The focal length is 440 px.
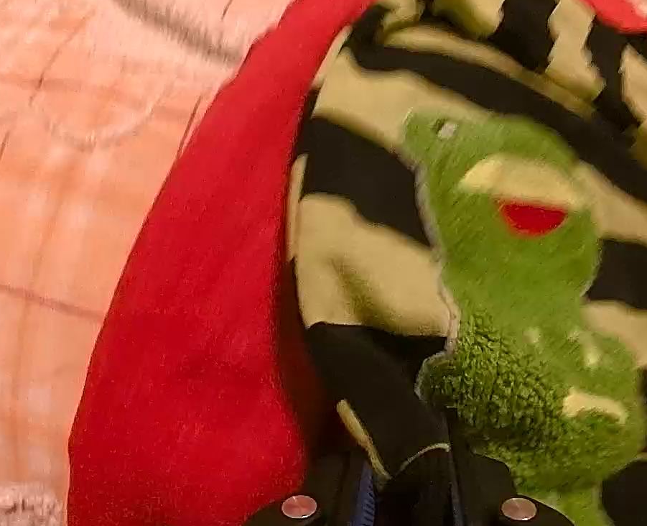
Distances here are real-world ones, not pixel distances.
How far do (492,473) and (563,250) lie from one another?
4.96 inches

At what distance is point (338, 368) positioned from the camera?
11.5 cm

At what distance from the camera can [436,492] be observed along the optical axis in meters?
0.09

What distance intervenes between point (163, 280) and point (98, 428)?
4.7 centimetres

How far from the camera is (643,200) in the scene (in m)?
0.22

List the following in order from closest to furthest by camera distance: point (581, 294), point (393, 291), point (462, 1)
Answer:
point (393, 291) < point (581, 294) < point (462, 1)

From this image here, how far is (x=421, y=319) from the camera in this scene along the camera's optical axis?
12.0 cm

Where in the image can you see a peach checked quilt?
(12,146)

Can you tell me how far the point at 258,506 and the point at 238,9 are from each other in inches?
8.78

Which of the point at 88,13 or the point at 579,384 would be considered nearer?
the point at 579,384

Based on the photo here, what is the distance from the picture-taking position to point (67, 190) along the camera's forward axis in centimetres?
13.9

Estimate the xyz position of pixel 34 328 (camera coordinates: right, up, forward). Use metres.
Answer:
(-0.096, -0.017, 0.121)

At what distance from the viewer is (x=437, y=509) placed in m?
0.09

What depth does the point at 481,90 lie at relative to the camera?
200 millimetres

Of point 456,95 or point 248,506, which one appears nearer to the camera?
point 248,506

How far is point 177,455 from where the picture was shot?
10.8cm

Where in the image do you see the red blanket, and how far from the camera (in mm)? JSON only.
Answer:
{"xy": [207, 328], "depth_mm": 121}

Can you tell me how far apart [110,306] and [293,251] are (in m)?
0.06

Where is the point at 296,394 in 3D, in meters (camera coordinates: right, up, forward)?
(-0.008, -0.036, 0.119)
